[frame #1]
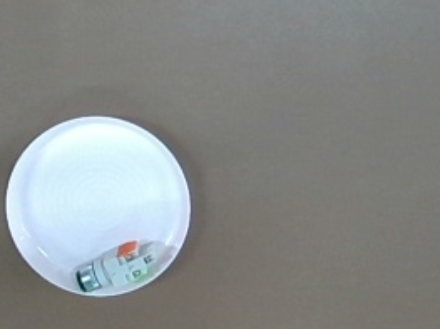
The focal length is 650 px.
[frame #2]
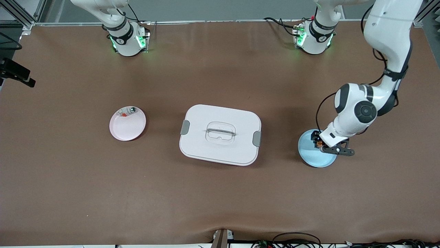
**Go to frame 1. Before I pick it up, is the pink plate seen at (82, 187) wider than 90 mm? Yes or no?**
Yes.

